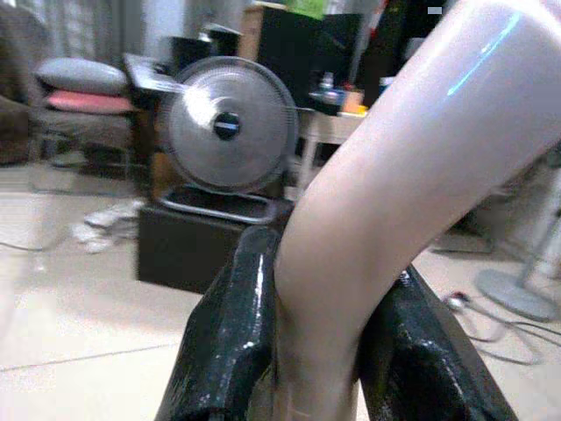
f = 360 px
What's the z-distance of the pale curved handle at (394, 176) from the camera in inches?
approx. 2.3 in
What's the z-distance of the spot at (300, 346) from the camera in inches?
approx. 2.7 in
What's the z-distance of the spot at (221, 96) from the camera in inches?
approx. 41.9 in
